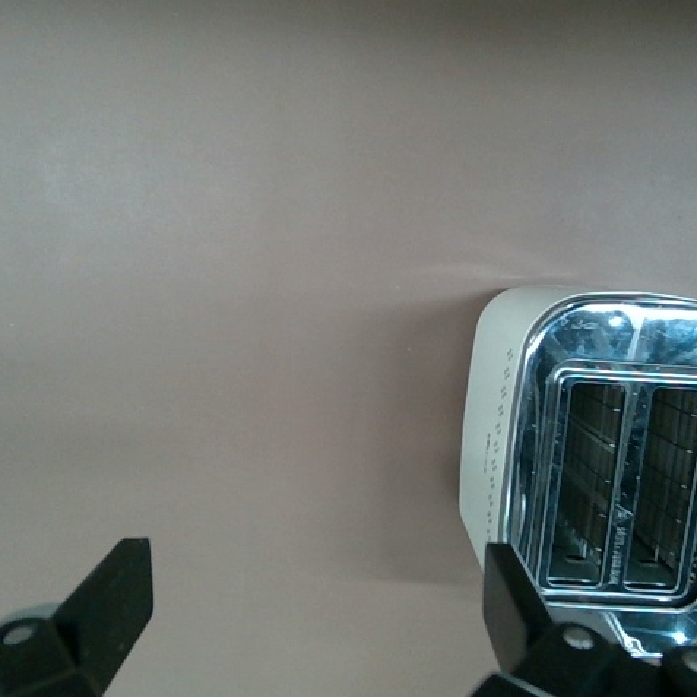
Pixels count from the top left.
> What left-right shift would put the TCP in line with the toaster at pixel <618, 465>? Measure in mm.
right by 178
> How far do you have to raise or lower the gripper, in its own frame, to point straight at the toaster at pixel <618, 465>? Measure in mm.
down by 38
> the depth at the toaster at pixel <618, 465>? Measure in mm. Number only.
361
